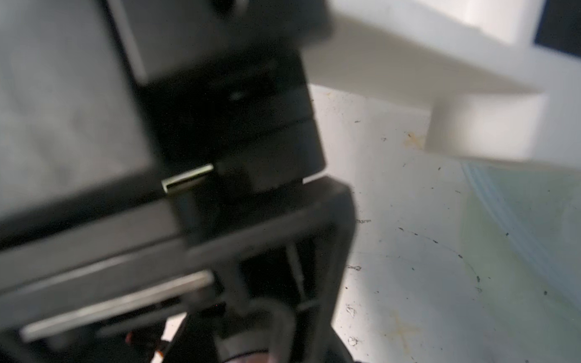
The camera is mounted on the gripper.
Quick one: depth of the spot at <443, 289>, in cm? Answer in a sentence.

The depth of the spot at <443, 289> is 25.2cm.

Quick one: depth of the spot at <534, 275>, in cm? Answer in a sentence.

The depth of the spot at <534, 275> is 25.4cm.

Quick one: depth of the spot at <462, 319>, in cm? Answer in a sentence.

The depth of the spot at <462, 319> is 24.1cm.

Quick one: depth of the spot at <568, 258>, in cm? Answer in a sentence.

The depth of the spot at <568, 258> is 26.0cm.

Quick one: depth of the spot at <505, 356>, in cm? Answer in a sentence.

The depth of the spot at <505, 356> is 22.7cm.

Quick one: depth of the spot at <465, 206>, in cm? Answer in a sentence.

The depth of the spot at <465, 206> is 28.7cm.

